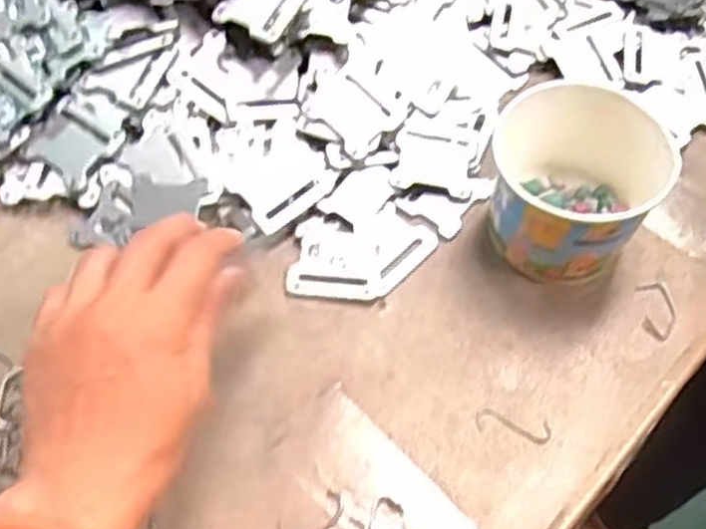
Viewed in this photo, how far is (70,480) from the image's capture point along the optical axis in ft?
0.919

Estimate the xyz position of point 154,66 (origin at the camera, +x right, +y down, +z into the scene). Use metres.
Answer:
(-0.119, -0.120, 0.474)

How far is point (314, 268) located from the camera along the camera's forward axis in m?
0.431

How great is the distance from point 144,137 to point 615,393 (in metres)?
0.306

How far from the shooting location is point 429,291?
427 millimetres

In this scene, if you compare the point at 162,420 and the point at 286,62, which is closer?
the point at 162,420

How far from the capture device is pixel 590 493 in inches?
14.35

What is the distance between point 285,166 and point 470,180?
4.34 inches

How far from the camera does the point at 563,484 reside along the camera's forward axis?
365mm

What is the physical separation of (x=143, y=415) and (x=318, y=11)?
0.281 meters

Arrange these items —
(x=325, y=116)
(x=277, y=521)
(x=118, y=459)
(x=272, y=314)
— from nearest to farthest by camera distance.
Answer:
(x=118, y=459) < (x=277, y=521) < (x=272, y=314) < (x=325, y=116)

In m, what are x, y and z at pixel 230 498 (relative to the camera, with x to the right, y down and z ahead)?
(-0.058, 0.112, 0.367)

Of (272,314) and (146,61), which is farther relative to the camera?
(146,61)

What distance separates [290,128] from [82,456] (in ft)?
0.811

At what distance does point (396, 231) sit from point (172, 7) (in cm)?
19.7

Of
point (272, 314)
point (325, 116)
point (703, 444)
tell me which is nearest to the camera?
point (272, 314)

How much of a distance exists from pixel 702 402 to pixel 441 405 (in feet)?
1.770

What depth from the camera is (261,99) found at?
473 mm

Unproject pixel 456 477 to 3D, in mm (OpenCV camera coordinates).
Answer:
(51, 105, 370)

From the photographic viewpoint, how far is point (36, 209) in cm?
45.7

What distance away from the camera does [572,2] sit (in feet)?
1.761

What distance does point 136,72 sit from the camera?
1.549 feet

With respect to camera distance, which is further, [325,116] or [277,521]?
[325,116]
